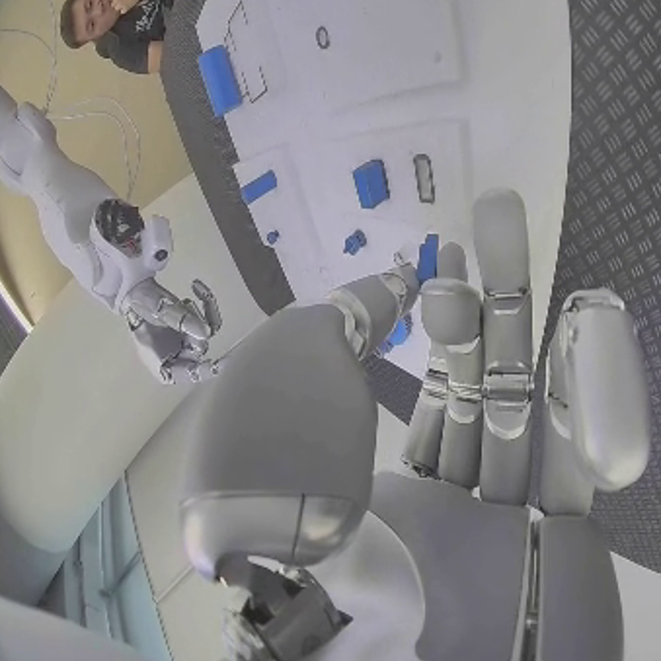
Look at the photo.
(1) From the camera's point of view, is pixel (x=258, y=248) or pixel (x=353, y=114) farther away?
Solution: Pixel (x=258, y=248)
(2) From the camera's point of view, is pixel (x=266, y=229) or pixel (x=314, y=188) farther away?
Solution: Pixel (x=266, y=229)
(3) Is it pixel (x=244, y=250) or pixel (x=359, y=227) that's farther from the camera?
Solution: Pixel (x=244, y=250)
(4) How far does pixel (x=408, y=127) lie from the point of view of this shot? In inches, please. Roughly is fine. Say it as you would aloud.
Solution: Five inches
